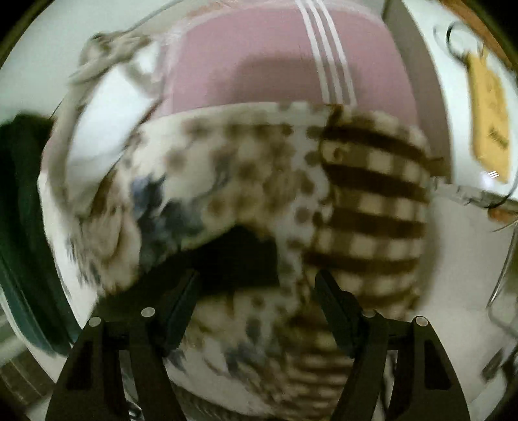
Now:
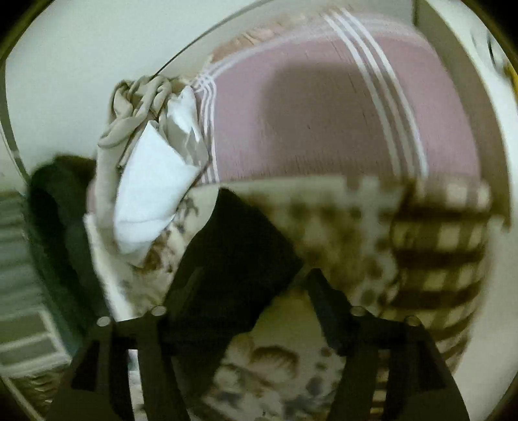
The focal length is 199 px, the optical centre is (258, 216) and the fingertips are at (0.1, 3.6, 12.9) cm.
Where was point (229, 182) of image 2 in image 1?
[177, 112]
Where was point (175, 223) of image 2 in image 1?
[123, 159]
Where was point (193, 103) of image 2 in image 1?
[161, 52]
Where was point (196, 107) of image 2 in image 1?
[160, 56]
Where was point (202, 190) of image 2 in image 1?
[152, 122]
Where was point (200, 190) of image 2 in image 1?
[149, 123]
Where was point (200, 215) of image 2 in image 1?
[147, 146]
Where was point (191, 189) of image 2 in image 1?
[143, 123]
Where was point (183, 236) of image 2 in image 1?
[128, 170]
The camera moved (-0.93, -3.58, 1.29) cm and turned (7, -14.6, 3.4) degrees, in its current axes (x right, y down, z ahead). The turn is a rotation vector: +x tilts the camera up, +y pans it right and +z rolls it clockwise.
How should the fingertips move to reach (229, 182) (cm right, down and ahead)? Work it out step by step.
Match in image 1: (177, 112)
Lens distortion: too large to triangulate
Depth ≈ 14.4 cm
Right of the camera = (x - centre x) × depth / focal length = (229 - 258) × 14.4 / 199 = -2.1 cm
Down from the camera = (y - centre y) × depth / focal length = (182 - 216) × 14.4 / 199 = -2.5 cm
From the fingertips = (right, down, depth) - fingertips = (-2.1, -2.5, 14.4) - (0.1, 3.6, 12.9) = (-2.2, -6.1, 1.5) cm
If I closed now, would that point be between the fingertips? no
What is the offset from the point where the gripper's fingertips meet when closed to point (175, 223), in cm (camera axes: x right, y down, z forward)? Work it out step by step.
Match in image 1: (123, 159)
Lens distortion: too large to triangulate
Depth ≈ 18.6 cm
Right of the camera ≈ -8.3 cm
Down from the camera ≈ 0.8 cm
From the fingertips = (right, down, depth) - fingertips = (-8.3, 0.8, 18.6) - (0.1, 3.6, 12.9) = (-8.4, -2.8, 5.7) cm
If I closed now, would that point be between the fingertips? no
